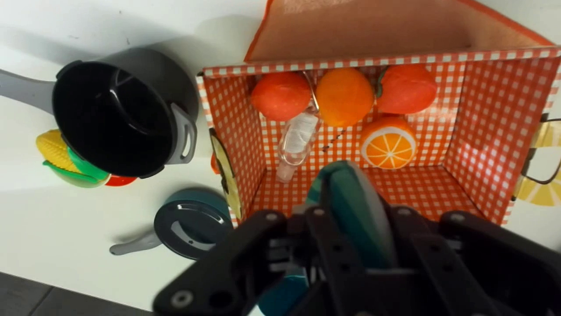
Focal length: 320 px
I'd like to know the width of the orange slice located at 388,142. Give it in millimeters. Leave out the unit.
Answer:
53
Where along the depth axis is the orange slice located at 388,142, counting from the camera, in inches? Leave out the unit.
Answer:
12.5
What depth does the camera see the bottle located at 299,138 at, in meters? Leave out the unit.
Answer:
0.356
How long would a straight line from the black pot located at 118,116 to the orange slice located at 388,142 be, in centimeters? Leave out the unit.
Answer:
29.6
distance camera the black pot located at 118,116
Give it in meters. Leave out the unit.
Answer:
0.363
